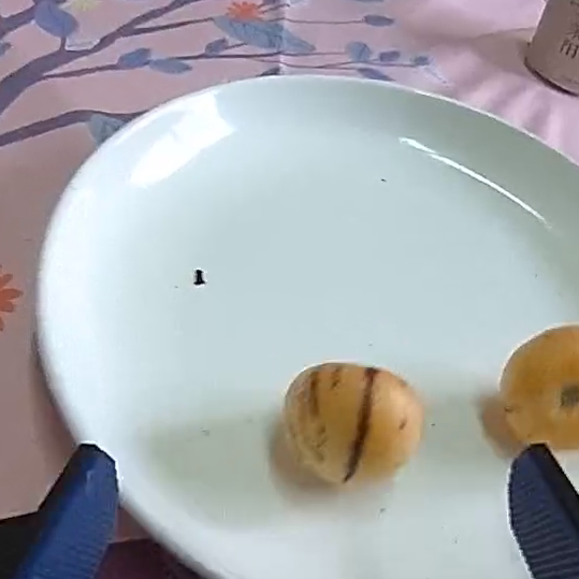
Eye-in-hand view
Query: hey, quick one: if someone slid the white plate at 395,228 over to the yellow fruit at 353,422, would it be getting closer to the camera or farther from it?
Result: Closer.
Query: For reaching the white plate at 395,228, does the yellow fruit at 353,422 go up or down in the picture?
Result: Up.
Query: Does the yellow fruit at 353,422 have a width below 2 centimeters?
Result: No.
